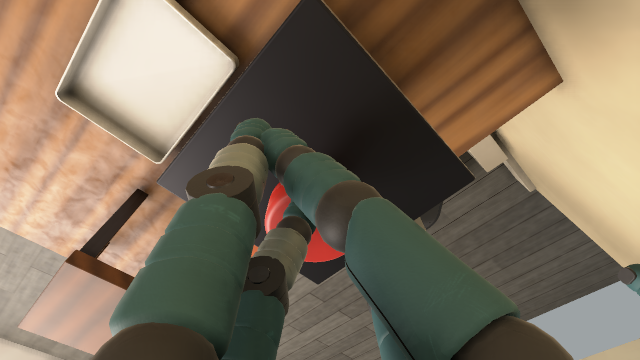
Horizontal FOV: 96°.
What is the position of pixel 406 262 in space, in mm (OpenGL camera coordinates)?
(16, -15, -53)

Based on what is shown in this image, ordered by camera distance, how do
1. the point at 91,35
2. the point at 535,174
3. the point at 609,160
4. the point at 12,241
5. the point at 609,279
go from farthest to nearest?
the point at 609,279 > the point at 12,241 > the point at 535,174 > the point at 609,160 > the point at 91,35

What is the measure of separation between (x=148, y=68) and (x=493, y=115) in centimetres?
47.7

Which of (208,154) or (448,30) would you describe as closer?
(208,154)

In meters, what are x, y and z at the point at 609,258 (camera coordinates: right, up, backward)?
(1.744, -0.473, -1.751)

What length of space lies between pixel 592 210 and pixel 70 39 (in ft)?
3.729

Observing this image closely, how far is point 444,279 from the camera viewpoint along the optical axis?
4.9 centimetres

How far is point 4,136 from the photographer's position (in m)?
0.433

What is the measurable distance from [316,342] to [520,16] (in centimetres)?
240.5

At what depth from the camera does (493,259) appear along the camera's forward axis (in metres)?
1.755

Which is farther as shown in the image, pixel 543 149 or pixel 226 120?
pixel 543 149

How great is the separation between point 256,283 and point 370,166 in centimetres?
12.4

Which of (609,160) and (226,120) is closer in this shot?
(226,120)

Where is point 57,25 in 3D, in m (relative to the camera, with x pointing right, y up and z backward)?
(-0.320, 0.189, -0.355)

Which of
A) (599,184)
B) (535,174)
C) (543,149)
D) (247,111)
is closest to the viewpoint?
(247,111)

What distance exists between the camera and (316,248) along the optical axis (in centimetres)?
16.9

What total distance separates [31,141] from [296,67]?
50.3 cm

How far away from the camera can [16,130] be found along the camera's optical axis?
1.405 feet

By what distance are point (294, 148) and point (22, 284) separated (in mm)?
2697

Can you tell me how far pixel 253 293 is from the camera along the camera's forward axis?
0.091 meters

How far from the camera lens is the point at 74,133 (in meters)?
0.431

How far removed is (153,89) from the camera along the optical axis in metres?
0.394

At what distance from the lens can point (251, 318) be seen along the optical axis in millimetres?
83
